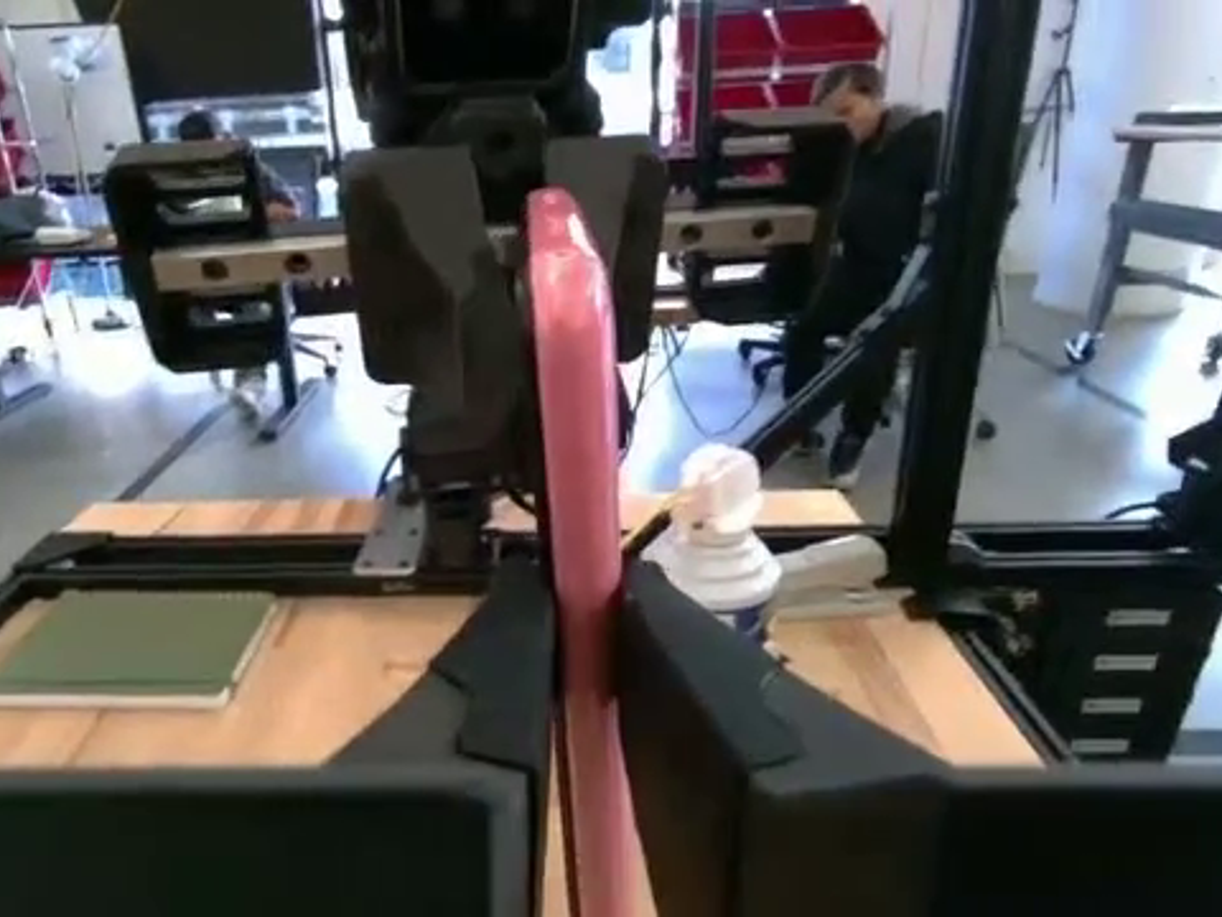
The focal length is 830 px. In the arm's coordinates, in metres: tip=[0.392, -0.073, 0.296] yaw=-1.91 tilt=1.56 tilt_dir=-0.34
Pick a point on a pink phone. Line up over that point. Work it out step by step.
Pink phone: at (568, 485)
Spot straight below the gripper: (587, 609)
Gap right in the image ≈ -0.003 m
Gap up in the image ≈ -0.007 m, ignoring height (the point only appears above the landing spot because of the viewpoint)
Image right, in the arm's axes = (cos(yaw), sin(yaw)) = (cos(-1.91), sin(-1.91)) = (-0.333, -0.943)
Image up, in the arm's axes = (-sin(yaw), cos(yaw)) = (0.943, -0.333)
Move = gap right × image right + gap up × image up = -0.003 × (-0.333, -0.943) + (-0.007) × (0.943, -0.333) = (-0.006, 0.005) m
New position = tip + move = (0.392, -0.073) + (-0.006, 0.005) = (0.386, -0.068) m
Length of the move = √((-0.006)² + 0.005²) = 0.008 m
Already lined up (within 0.02 m)? 0.008 < 0.02, so yes
